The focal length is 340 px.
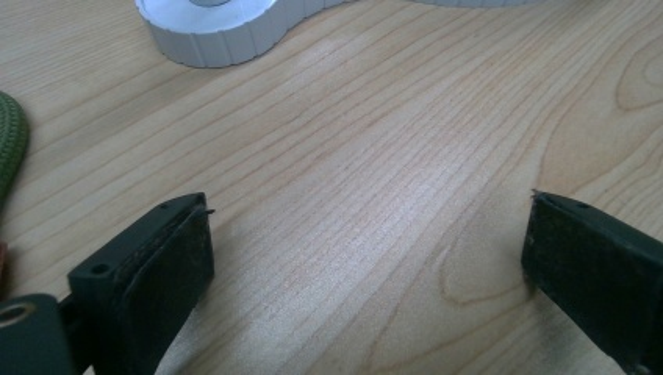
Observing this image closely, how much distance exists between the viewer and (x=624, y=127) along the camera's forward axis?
4.68 inches

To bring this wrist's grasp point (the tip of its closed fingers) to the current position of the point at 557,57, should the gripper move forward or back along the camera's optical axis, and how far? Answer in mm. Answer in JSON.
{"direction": "forward", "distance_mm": 21}

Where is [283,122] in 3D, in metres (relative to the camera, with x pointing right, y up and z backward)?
(-0.017, 0.023, -0.119)

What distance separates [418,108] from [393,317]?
7.2 cm

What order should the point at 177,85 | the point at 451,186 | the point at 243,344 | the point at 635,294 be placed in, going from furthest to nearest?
the point at 177,85
the point at 451,186
the point at 243,344
the point at 635,294

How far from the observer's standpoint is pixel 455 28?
0.141m

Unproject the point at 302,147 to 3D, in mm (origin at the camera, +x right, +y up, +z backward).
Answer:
(-10, 14, -114)

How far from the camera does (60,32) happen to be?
0.464ft

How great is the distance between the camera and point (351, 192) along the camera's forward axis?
0.350 feet

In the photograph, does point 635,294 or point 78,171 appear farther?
point 78,171

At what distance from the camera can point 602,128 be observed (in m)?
0.119

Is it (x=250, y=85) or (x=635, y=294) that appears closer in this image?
(x=635, y=294)

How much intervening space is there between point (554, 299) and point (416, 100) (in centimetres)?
7.6

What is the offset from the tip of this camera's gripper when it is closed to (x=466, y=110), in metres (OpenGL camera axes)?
(0.039, 0.035, -0.008)

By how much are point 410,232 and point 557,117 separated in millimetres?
72

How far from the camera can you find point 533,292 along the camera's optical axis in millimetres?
92

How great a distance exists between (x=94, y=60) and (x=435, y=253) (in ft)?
0.482

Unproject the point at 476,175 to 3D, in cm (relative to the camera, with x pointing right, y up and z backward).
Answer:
(4.7, 0.4, -11.0)

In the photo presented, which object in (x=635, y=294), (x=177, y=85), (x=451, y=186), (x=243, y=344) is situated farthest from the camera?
(x=177, y=85)

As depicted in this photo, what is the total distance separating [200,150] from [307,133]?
1.43 inches

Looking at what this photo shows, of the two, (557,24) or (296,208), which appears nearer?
(296,208)

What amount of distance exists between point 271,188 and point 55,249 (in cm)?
6.5

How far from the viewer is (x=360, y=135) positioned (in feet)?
0.383

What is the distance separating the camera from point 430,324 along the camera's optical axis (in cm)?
8.8

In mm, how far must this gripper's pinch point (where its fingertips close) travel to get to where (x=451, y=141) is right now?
39

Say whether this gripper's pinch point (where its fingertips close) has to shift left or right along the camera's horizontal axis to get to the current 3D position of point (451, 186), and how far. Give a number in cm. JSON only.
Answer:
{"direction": "right", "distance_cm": 2.8}

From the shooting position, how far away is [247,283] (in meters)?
0.094
